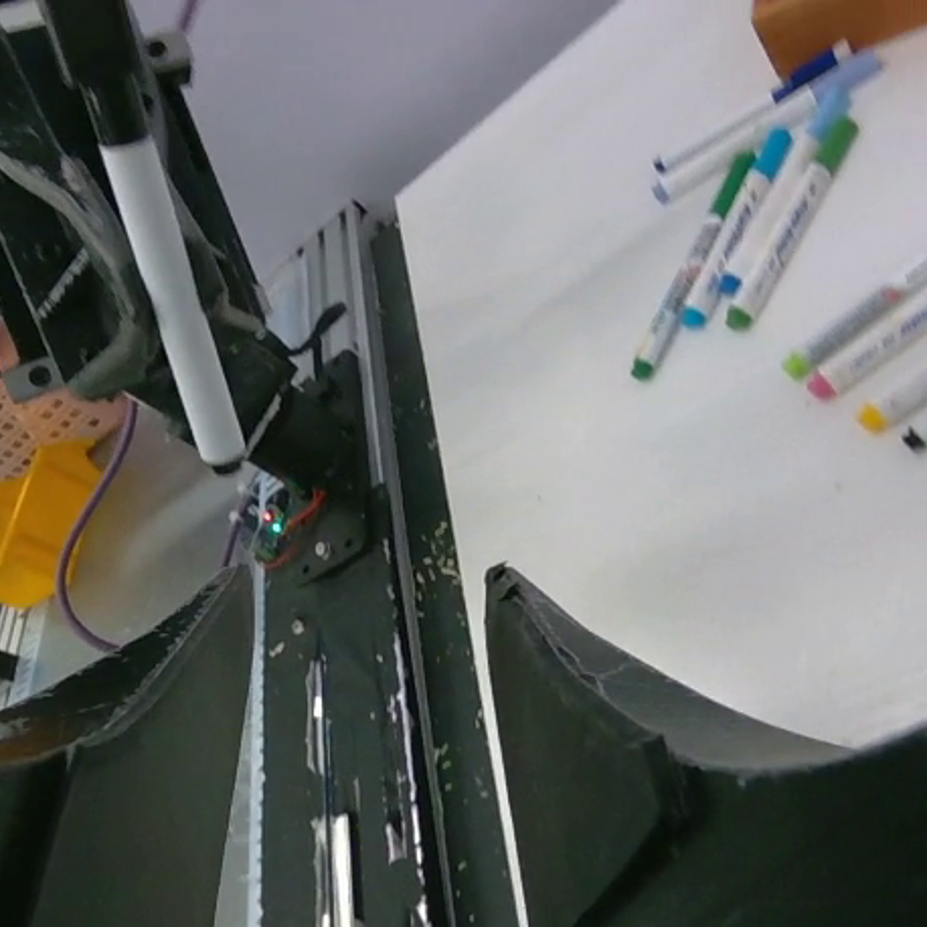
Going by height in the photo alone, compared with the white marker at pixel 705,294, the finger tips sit lower.
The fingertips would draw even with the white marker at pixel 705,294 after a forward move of 253 millimeters.
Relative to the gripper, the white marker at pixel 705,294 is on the right.
